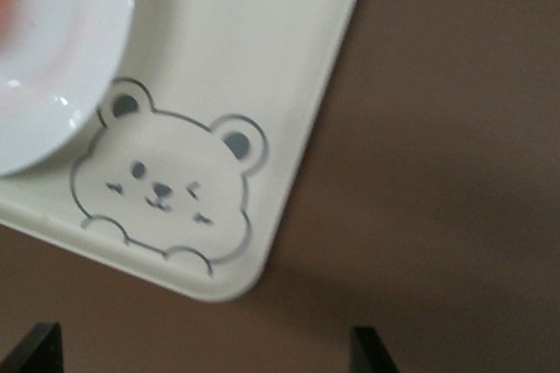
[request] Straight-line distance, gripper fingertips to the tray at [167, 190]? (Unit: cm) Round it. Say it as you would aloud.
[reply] Fourteen centimetres
